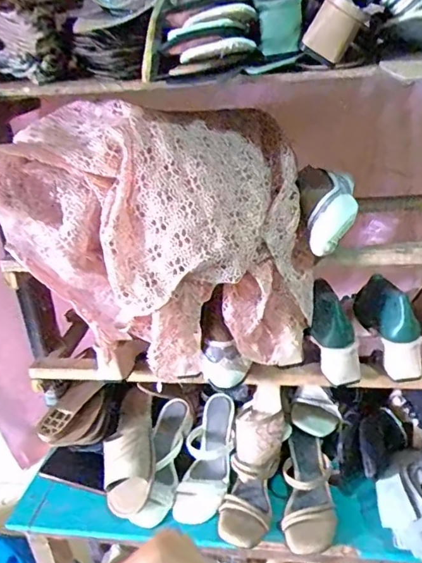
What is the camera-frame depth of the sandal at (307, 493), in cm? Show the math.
Edges: (310, 435), (306, 555)
Physical size across the line of sight ≈ 20.0 cm
Size in the image = √((310 - 306)² + (555 - 435)²) = 120 px
Focal length ≈ 500 px
Distance = focal length · physical size / size in the image = 500 · 20.0 / 120 = 83.3 cm
